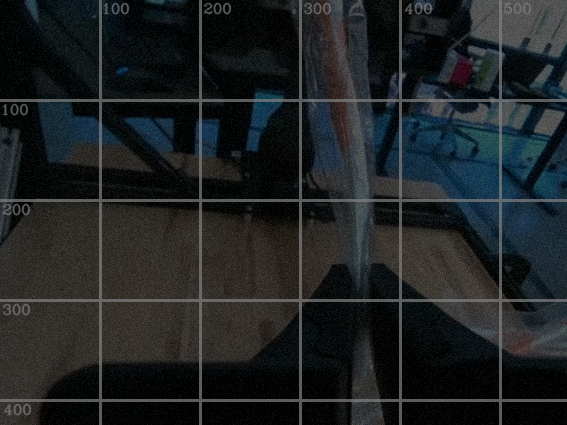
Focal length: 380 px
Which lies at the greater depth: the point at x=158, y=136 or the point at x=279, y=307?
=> The point at x=158, y=136.
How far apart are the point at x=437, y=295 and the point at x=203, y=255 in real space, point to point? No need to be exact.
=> 356 mm.
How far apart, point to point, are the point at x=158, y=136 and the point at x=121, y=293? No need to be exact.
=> 442 mm.
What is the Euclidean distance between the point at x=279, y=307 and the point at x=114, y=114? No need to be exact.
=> 344 mm.
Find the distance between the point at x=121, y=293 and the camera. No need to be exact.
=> 482 mm.
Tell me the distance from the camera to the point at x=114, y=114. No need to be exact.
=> 544 mm.
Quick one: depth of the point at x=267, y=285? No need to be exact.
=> 528 mm.
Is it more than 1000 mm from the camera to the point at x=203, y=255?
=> No.
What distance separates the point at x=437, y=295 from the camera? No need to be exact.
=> 567 mm.
